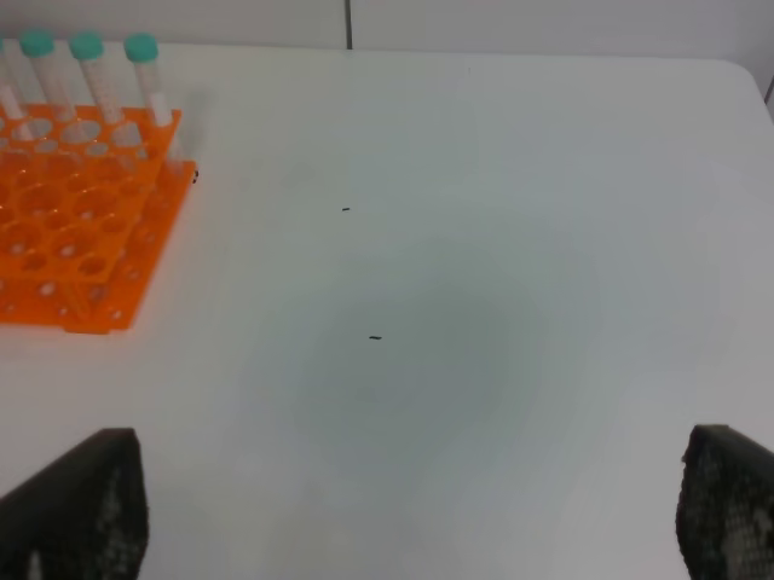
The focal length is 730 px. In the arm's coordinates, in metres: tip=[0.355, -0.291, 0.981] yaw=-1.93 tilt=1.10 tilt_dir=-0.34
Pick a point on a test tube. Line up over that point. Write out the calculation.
Test tube: pixel (140, 47)
Where the gripper would land: below the picture
Offset right in the picture ≈ -0.166 m
Offset up in the picture ≈ 0.378 m
Picture right, in the arm's axes = (cos(yaw), sin(yaw)) = (cos(-1.93), sin(-1.93)) = (-0.352, -0.936)
Picture up, in the arm's axes = (-sin(yaw), cos(yaw)) = (0.936, -0.352)
Move = offset right × picture right + offset up × picture up = -0.166 × (-0.352, -0.936) + 0.378 × (0.936, -0.352) = (0.412, 0.022) m
New position = tip + move = (0.355, -0.291) + (0.412, 0.022) = (0.767, -0.269) m
Length of the move = √(0.412² + 0.022²) = 0.413 m
Already lined up (within 0.02 m)? 0.413 ≥ 0.02, so no
